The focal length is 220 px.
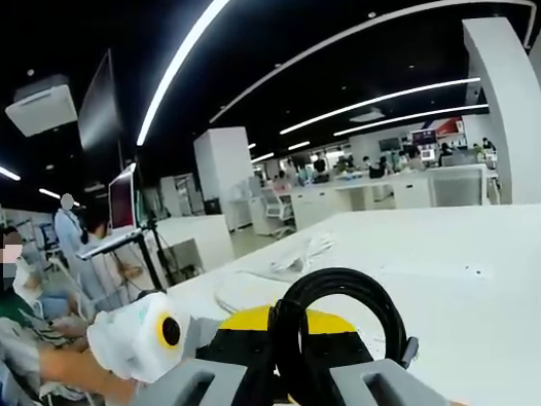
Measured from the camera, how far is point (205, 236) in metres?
2.200

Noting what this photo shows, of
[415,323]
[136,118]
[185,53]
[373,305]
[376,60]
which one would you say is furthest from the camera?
[136,118]

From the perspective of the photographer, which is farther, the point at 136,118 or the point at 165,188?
the point at 165,188

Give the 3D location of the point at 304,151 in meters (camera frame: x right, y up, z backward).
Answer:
(0.819, 1.252, -5.125)

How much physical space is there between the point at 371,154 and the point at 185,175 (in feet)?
15.100

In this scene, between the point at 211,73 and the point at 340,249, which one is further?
the point at 211,73

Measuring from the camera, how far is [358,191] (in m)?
2.879

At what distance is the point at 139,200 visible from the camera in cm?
146.2

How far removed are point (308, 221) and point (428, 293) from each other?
111.54 inches

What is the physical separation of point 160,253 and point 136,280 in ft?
2.172

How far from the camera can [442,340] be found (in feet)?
0.577

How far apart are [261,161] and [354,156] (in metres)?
2.238

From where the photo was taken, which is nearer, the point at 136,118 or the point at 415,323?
the point at 415,323

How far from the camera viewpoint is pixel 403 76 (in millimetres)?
3039

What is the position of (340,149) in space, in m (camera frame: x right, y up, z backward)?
(1.635, 1.277, -4.827)

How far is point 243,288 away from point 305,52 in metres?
3.079

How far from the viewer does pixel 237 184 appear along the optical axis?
4.744 metres

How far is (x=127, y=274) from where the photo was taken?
39.24 inches

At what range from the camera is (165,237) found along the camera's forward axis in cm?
209.5

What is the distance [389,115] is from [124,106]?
565.3 cm

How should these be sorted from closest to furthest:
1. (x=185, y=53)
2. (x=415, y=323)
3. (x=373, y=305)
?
(x=373, y=305), (x=415, y=323), (x=185, y=53)

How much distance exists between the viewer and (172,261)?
2.083 meters

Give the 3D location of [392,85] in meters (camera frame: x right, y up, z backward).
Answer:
(2.427, 2.470, -3.482)
